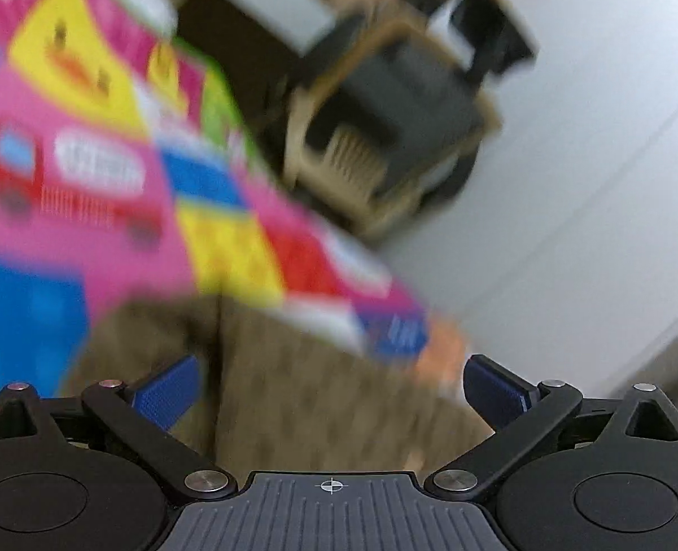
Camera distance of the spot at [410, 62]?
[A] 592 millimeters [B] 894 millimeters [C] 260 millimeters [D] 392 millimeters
[B]
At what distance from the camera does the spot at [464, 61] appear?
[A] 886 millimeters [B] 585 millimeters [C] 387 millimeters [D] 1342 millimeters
[A]
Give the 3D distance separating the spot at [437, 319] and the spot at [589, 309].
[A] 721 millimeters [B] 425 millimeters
[B]
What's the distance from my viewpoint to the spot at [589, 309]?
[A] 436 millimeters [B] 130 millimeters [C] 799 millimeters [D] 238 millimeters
[C]
